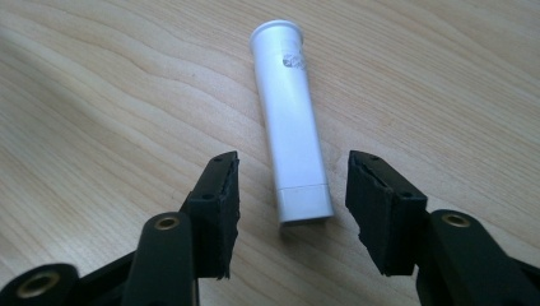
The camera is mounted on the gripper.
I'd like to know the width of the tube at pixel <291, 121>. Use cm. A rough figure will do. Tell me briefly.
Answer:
For the tube at pixel <291, 121>, the width is 2 cm.
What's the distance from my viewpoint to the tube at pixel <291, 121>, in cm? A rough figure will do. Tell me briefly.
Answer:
From the viewpoint of this photo, the tube at pixel <291, 121> is 11 cm away.
